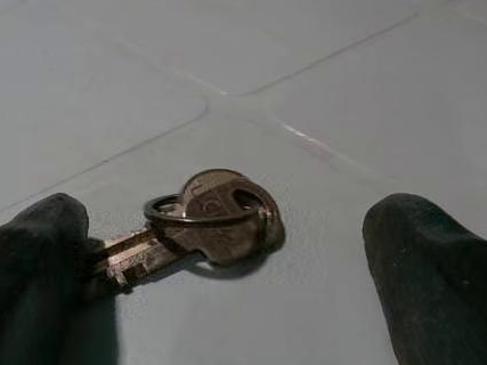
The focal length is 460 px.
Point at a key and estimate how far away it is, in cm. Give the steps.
Position in the image: (222, 216)
Endpoints: (101, 248), (275, 203)
Size in the image = sqrt((275 - 101)^2 + (248 - 203)^2) = 180 px
Real size: about 4.1 cm
Distance from the camera = focal length * real size / size in the image = 460 * 4.1 / 180 = 10.5 cm
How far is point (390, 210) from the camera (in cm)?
9.4
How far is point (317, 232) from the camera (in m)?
0.109
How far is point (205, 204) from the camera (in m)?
0.104
